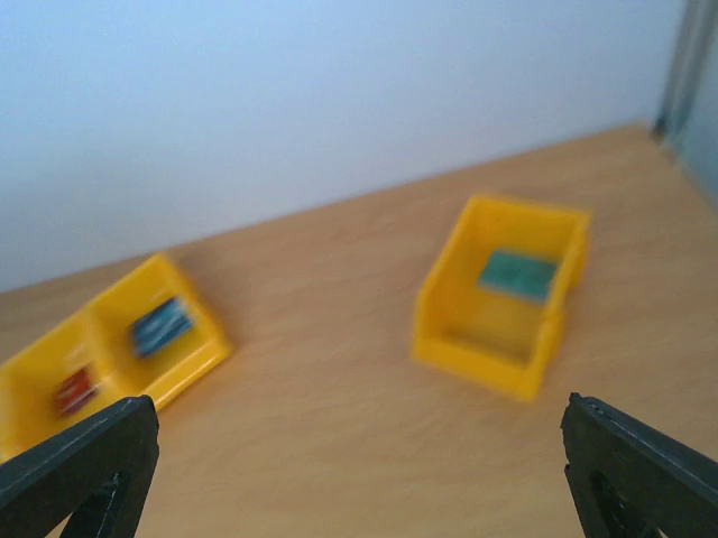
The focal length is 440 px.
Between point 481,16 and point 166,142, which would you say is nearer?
point 481,16

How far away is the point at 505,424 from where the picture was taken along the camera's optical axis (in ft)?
1.29

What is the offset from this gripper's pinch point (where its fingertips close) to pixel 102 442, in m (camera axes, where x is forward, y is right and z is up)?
(-0.019, -0.045, 0.003)

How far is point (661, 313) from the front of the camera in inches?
16.16

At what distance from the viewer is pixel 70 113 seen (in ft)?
1.73

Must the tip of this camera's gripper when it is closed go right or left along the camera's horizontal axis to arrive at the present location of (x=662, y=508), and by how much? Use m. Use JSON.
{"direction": "right", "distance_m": 0.045}

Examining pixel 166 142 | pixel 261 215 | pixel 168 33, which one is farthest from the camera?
pixel 261 215

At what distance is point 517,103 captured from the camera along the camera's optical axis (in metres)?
0.55

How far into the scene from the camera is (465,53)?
499mm

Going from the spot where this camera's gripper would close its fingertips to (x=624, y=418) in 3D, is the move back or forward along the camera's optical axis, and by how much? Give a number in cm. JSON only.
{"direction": "back", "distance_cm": 1.7}

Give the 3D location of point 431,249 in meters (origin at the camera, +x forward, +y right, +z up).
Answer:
(0.544, 0.093, 0.020)

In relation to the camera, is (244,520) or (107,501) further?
(244,520)

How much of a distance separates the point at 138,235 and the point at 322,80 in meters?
0.39

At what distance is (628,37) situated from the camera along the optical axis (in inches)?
19.49

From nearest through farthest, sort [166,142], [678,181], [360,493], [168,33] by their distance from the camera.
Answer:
[360,493], [168,33], [678,181], [166,142]

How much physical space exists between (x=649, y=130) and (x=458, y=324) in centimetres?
36.5

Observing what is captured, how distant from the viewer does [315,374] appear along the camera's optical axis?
485 mm

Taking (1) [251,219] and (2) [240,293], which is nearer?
(2) [240,293]

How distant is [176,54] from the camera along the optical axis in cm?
48.1

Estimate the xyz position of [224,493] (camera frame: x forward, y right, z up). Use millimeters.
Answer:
(432, -129, -226)

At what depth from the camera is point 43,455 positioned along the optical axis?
66 millimetres

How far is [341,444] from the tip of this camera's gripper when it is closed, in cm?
36.0

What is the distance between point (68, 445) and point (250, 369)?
46.3cm

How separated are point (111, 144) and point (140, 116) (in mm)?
63

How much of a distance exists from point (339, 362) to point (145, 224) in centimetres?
39.8

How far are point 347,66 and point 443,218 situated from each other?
0.713ft

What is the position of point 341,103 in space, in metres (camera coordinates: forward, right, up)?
(0.538, -0.017, 0.198)
